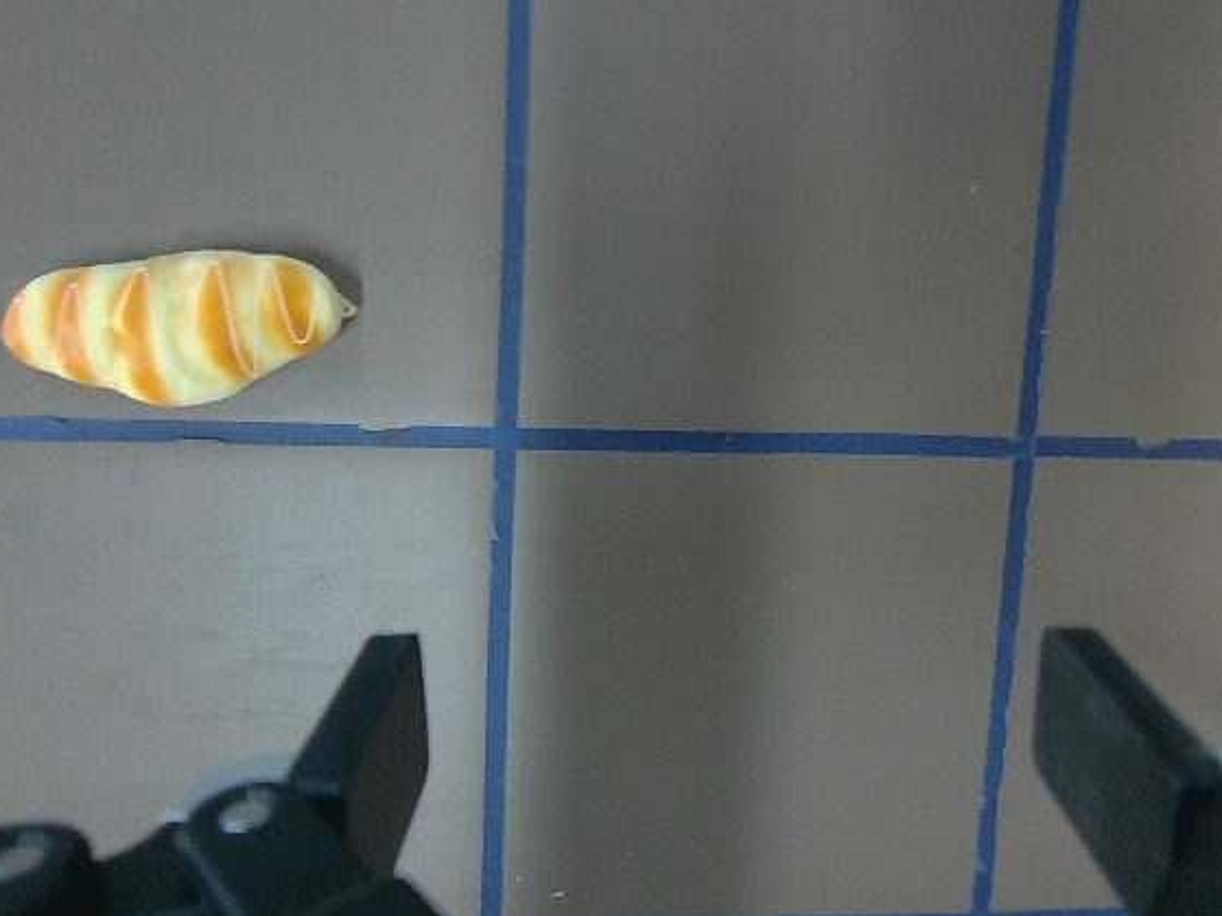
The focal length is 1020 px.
In the real world, the longest dimension of the loaf is about 5.3 in.
To fit around the loaf, the fingers should spread 2.4 in.
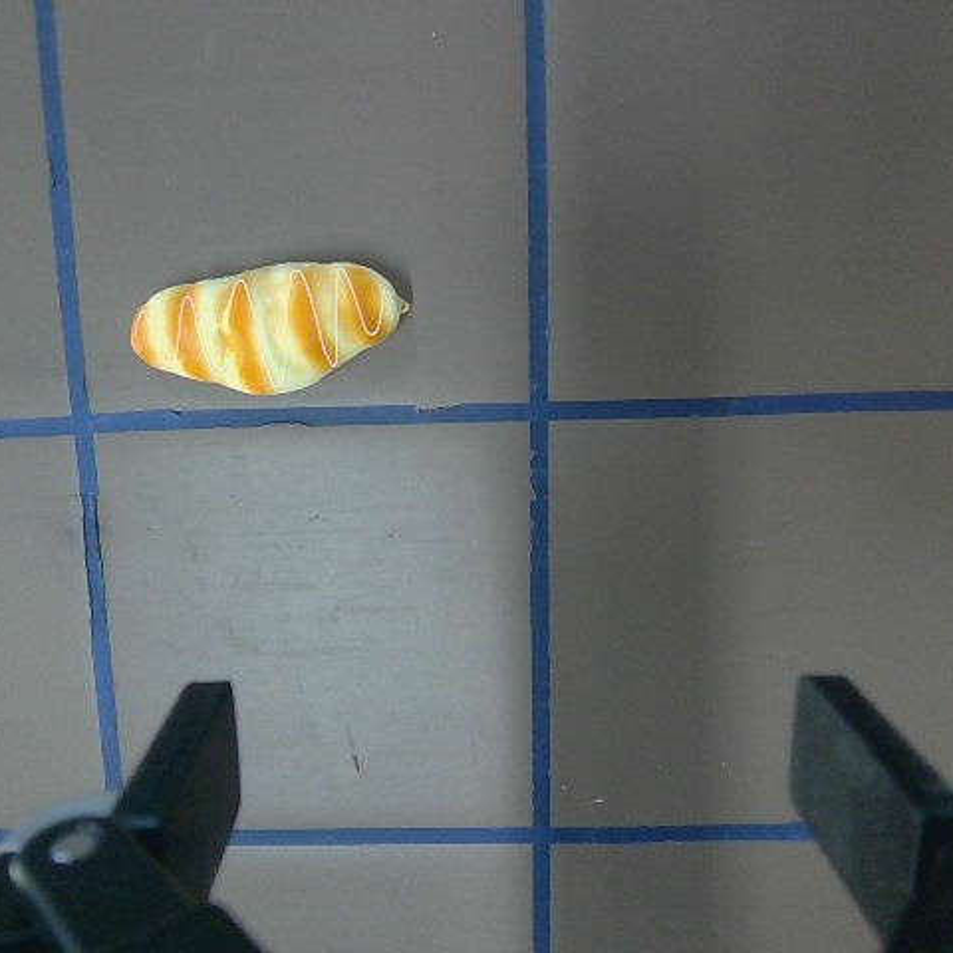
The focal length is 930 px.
In the real world, the longest dimension of the bread roll is about 5.3 in.
To fit around the bread roll, the fingers should spread 2.4 in.
